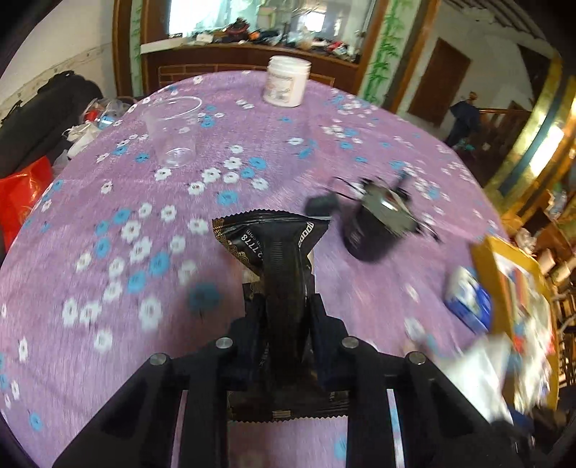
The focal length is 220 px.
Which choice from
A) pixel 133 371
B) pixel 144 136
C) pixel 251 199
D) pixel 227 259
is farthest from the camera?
pixel 144 136

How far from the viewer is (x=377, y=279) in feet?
0.66

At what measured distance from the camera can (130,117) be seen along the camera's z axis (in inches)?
11.68

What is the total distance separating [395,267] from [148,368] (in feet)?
0.74

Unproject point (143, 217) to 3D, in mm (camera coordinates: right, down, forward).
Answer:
(-147, -25, 191)

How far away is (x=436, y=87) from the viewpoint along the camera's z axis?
2909 mm

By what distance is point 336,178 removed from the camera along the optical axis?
0.28 metres

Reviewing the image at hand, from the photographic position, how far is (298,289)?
0.10 meters

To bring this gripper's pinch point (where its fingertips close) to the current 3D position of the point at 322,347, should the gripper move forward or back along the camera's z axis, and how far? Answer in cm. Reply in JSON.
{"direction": "back", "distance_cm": 5.4}

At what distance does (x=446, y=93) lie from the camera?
114.94 inches

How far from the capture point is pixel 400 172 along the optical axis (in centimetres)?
33.6

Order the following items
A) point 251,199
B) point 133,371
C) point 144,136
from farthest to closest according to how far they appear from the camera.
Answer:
1. point 144,136
2. point 251,199
3. point 133,371

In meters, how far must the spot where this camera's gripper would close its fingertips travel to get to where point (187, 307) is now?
0.08

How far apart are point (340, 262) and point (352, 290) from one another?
0.03 meters

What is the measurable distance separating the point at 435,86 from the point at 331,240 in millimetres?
5133

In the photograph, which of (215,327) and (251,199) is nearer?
(215,327)

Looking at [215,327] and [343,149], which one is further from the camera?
[343,149]

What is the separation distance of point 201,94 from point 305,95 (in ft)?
0.82

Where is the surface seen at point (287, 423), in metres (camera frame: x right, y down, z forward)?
(0.000, 0.125, 0.115)

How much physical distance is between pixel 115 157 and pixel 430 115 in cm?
534.7

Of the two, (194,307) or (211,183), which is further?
(211,183)

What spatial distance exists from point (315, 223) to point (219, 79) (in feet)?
1.69

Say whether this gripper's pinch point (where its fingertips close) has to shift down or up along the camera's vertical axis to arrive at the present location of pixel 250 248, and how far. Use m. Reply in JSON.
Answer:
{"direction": "up", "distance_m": 0.031}

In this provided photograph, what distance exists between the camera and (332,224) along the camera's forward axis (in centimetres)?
22.7

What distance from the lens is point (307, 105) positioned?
1.424 ft

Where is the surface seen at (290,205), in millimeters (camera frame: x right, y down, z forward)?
(4, -39, 229)

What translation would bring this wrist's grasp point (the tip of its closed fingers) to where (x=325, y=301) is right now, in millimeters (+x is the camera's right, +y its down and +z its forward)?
(32, 14, 46)
